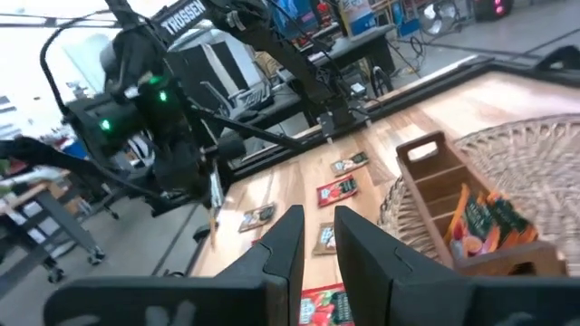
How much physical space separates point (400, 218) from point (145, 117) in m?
0.374

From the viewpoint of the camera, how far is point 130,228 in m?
3.670

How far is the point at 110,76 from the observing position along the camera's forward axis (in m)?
0.381

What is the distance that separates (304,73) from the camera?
67.1cm

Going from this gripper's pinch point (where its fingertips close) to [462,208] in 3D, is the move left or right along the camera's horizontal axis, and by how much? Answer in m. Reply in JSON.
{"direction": "right", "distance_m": 0.151}

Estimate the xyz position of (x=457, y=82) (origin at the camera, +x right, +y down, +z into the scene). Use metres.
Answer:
(0.405, -0.199, 0.710)

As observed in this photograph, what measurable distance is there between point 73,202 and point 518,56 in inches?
204.56

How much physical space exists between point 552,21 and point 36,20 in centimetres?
547.7

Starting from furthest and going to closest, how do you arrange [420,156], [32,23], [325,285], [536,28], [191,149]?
[32,23], [536,28], [420,156], [191,149], [325,285]

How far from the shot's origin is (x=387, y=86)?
1562 mm

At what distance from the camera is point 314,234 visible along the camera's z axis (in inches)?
18.43

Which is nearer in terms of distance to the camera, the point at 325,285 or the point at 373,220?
the point at 325,285

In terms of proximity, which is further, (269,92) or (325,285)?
(269,92)

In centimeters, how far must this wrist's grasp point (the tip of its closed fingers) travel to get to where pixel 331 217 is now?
38.8

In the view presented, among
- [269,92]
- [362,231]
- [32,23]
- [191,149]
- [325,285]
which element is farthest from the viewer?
[32,23]

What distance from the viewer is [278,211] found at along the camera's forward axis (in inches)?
23.06

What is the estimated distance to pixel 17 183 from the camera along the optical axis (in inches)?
111.03

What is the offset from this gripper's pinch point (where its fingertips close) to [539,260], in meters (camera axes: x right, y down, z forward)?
(0.177, 0.054, 0.111)

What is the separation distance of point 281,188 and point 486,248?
0.469 m

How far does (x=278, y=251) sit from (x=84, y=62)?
14.574ft

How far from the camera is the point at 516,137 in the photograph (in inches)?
17.22

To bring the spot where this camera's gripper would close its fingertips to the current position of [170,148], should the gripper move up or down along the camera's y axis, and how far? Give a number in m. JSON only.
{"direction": "up", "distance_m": 0.041}

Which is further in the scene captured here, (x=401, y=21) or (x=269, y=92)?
(x=401, y=21)

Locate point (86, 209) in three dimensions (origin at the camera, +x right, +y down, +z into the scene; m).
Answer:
(-2.780, 0.610, 3.973)

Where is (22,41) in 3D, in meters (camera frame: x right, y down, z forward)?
(-3.389, -1.562, 3.688)

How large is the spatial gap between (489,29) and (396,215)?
4362mm

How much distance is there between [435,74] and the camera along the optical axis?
79.8 centimetres
